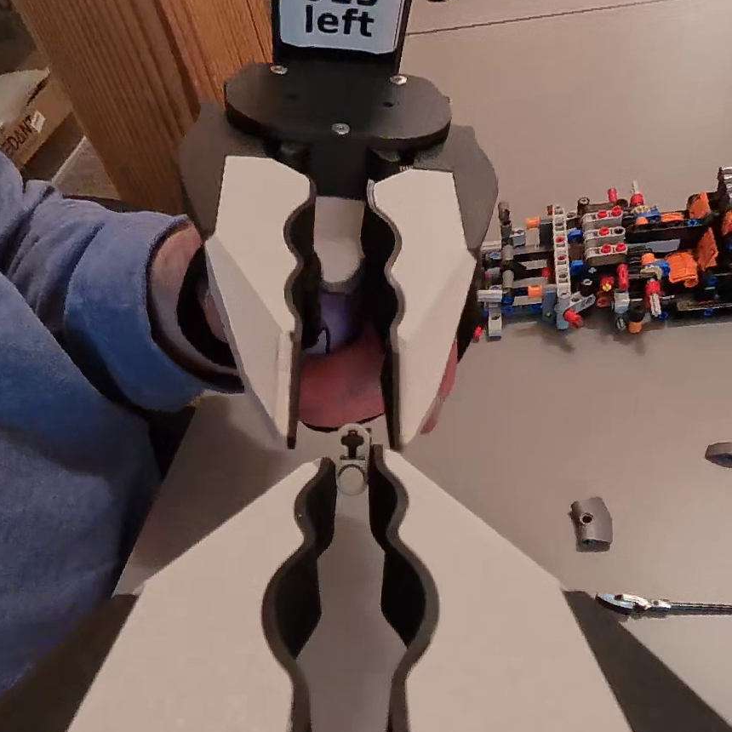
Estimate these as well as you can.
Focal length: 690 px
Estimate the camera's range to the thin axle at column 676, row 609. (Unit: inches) 11.9 inches
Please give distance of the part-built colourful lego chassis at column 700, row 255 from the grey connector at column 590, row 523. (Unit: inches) 7.2 inches
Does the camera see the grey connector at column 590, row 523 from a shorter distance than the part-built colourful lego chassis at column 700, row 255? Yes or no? yes
